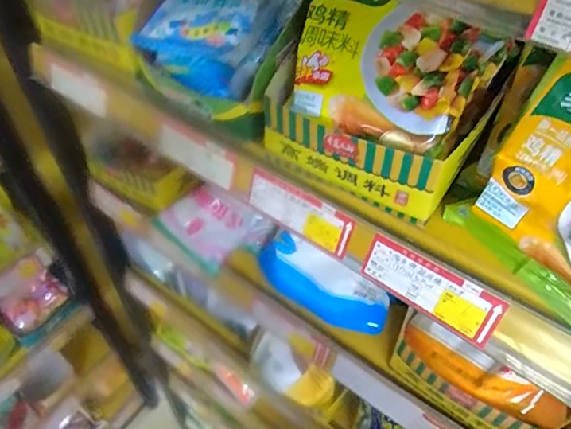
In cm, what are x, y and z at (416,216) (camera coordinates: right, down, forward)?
(8.9, 0.1, 31.8)

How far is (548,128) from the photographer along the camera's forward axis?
0.272 meters

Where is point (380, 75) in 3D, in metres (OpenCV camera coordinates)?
(0.065, -0.095, 0.315)

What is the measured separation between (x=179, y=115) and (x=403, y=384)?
32.2 centimetres

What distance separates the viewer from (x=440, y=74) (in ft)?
0.976

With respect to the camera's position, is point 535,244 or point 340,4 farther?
point 340,4

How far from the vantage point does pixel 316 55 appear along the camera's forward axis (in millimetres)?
318

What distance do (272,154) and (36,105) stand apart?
61.2 cm

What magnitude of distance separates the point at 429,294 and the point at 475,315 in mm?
32

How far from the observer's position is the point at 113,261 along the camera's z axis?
1.198 metres

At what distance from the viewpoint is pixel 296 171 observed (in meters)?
0.356

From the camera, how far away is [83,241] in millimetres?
1130

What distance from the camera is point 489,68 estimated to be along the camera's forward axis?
0.336m

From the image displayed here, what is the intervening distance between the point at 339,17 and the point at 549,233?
0.639 feet

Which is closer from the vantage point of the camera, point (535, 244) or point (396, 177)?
point (535, 244)

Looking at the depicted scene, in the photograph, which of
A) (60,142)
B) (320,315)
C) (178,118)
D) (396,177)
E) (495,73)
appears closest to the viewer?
(396,177)

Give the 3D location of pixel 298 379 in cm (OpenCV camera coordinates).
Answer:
(1.7, 21.3, 61.0)

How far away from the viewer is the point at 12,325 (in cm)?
89.0

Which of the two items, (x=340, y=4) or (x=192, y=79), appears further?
(x=192, y=79)

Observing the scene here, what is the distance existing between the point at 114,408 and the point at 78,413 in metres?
0.107

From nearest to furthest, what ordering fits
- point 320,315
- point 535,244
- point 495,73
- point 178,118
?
point 535,244, point 495,73, point 178,118, point 320,315

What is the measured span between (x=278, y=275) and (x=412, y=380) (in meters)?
0.168

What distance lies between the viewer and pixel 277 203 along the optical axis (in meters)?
0.369
